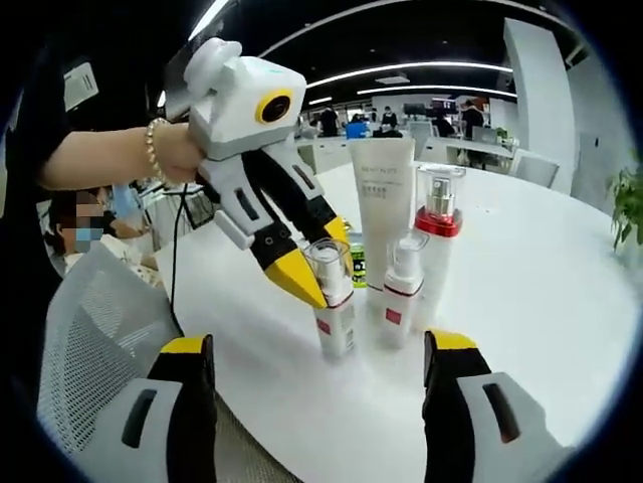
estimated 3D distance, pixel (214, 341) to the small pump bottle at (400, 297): 226 mm.
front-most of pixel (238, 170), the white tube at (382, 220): Pixel (238, 170).
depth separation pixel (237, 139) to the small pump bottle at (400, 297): 33 mm.
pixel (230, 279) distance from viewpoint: 343 mm.
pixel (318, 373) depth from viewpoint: 181 mm.
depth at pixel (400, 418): 125 mm.
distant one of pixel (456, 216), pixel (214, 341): Pixel (214, 341).
